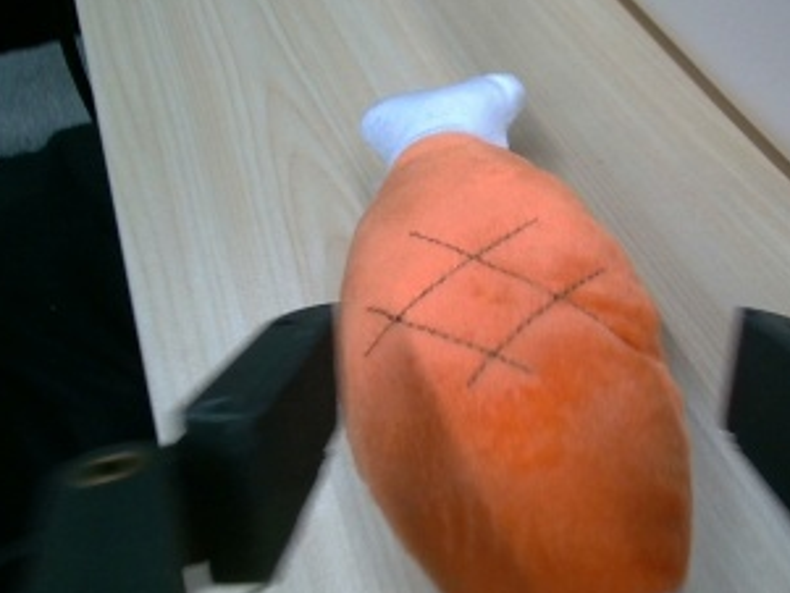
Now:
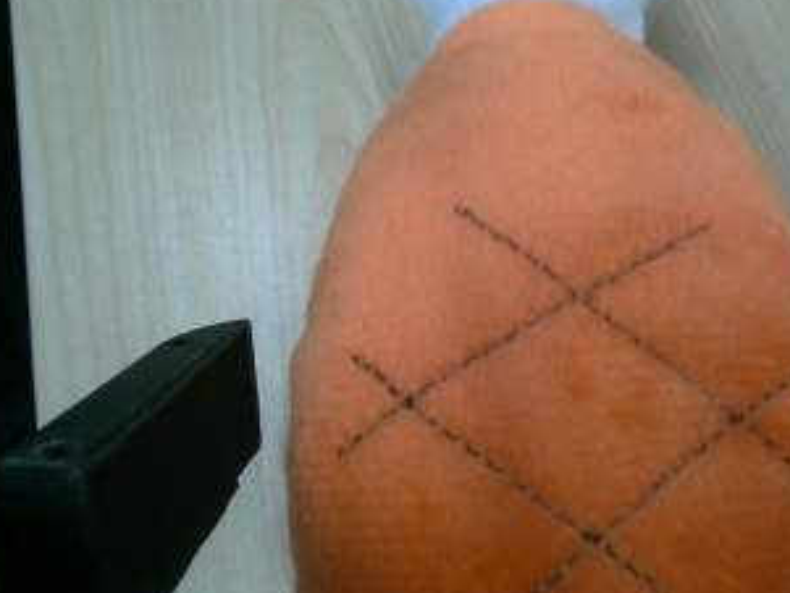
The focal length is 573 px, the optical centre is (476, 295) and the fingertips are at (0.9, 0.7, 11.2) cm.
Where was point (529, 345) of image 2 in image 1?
[451, 281]
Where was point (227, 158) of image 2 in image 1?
[267, 260]
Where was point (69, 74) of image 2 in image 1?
[155, 227]
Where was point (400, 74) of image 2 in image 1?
[371, 189]
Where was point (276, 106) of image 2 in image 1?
[295, 223]
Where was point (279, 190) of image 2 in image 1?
[304, 273]
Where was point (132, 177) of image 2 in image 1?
[206, 283]
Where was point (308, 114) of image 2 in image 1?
[316, 225]
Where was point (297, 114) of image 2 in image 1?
[309, 226]
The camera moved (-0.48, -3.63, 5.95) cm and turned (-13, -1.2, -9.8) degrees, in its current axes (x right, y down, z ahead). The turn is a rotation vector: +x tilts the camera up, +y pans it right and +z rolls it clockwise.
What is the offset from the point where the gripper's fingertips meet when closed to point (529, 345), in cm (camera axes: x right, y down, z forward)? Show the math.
Match in image 1: (451, 281)
Lens distortion: small
With the camera's turn undone = (451, 281) rotated by (13, 1.2, 9.8) degrees = (477, 145)
Disparity in y = 145 - 345 = -200 px
Pixels from centre = 145 - 295 = -150 px
Depth = (focal length * move down - pixels from centre * move ahead) / disparity = (573 * (-3.63) - (-150) * 5.95) / (-200) = (-2079.99 - (-892.5)) / (-200) = -1187.49 / (-200) = 5.9 cm
Right of the camera = (x - centre x) * depth / focal length = (529 - 476) * 5.9 / 573 = 0.5 cm
Down from the camera = (y - centre y) * depth / focal length = (345 - 295) * 5.9 / 573 = 0.5 cm
From the fingertips = (right, down, depth) - fingertips = (0.5, 0.5, 5.9) - (0.9, 0.7, 11.2) = (-0.4, -0.2, -5.3) cm
Between the fingers? maybe
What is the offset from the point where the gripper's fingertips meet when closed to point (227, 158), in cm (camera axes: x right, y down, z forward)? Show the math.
Match in image 1: (267, 260)
Lens distortion: small
With the camera's turn undone = (267, 260) rotated by (13, 1.2, 9.8) degrees = (292, 90)
Disparity in y = 90 - 158 = -68 px
Pixels from centre = 90 - 295 = -205 px
Depth = (focal length * move down - pixels from centre * move ahead) / disparity = (573 * (-3.63) - (-205) * 5.95) / (-68) = (-2079.99 - (-1219.75)) / (-68) = -860.24 / (-68) = 12.7 cm
Right of the camera = (x - centre x) * depth / focal length = (227 - 476) * 12.7 / 573 = -5.5 cm
Down from the camera = (y - centre y) * depth / focal length = (158 - 295) * 12.7 / 573 = -3.0 cm
From the fingertips = (right, down, depth) - fingertips = (-5.5, -3.0, 12.7) - (0.9, 0.7, 11.2) = (-6.4, -3.7, 1.5) cm
Between the fingers? no
